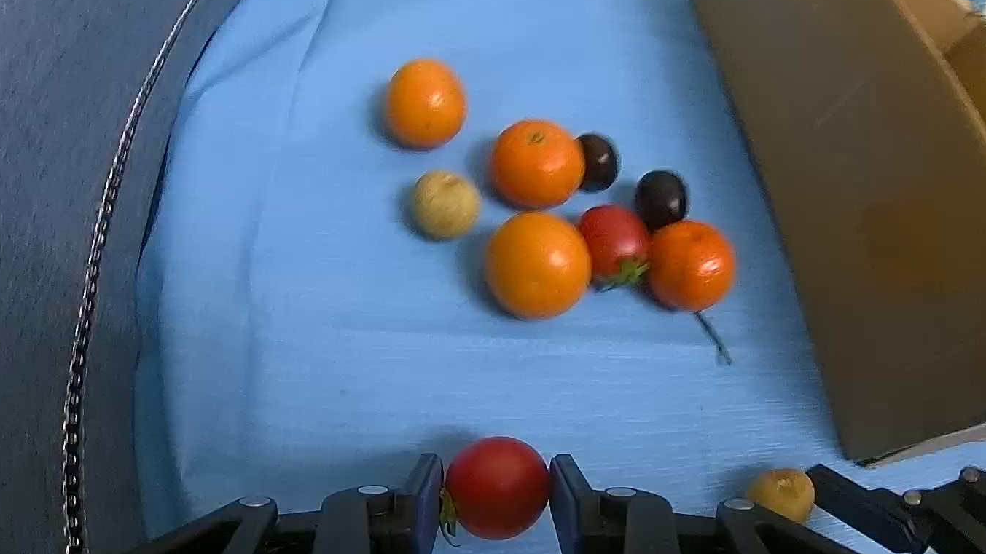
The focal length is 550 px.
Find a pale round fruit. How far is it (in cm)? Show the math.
Location: (446, 204)
Opposite edges: (409, 205), (480, 205)
Apparent span = 480 - 409 = 71 px
True span ~ 2.8 cm
Distance = focal length * true span / apparent span = 550 * 2.8 / 71 = 21.7 cm
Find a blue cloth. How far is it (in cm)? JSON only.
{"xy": [340, 287], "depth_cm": 19.9}
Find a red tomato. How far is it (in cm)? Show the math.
Location: (497, 488)
Opposite edges: (491, 437), (497, 540)
Apparent span = sqrt((497 - 491)**2 + (540 - 437)**2) = 103 px
True span ~ 2.9 cm
Distance = focal length * true span / apparent span = 550 * 2.9 / 103 = 15.5 cm
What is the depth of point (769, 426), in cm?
22.5
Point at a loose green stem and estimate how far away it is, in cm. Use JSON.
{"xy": [715, 338], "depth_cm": 23.5}
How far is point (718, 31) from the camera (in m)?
0.31
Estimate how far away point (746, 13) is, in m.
0.28
